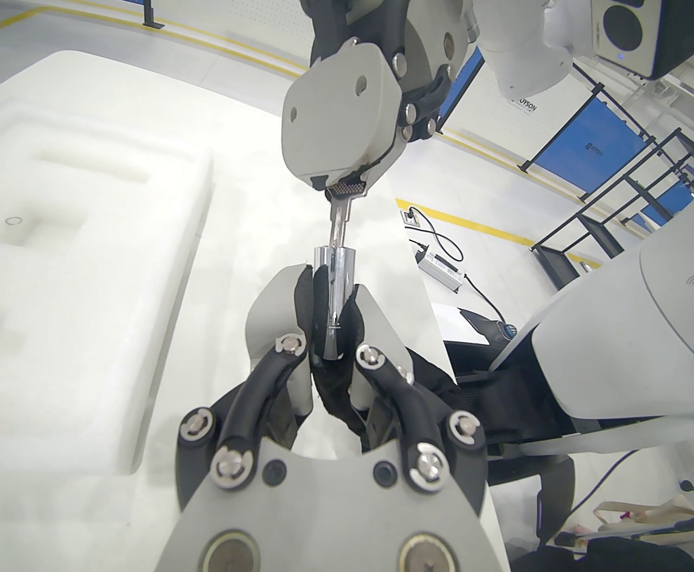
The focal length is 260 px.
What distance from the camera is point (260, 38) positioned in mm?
2192

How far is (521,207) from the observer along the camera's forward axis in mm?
2461

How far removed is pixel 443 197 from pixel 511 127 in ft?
6.315

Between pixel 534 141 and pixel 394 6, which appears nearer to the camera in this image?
pixel 394 6

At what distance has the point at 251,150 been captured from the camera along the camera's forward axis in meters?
0.388

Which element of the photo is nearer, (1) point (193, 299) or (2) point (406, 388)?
(2) point (406, 388)

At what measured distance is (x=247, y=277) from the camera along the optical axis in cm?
26.2

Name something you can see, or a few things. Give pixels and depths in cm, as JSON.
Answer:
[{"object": "silver key", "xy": [339, 219], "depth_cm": 11.3}, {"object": "keyhole", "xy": [336, 249], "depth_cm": 11.1}, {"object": "chrome cylinder", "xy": [334, 293], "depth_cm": 11.1}]

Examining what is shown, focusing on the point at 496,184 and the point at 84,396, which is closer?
the point at 84,396

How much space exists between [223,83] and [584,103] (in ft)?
12.205

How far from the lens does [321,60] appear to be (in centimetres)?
9.6

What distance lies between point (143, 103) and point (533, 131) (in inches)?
158.56

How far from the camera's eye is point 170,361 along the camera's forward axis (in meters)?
0.193

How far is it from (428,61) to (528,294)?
1.956m

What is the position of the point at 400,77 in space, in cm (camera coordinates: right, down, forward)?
(2.5, -7.7, 9.0)

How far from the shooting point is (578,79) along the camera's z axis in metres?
2.422

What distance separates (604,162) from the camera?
10.113ft

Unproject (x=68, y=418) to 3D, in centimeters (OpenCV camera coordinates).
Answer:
(-13.6, 6.6, 12.3)
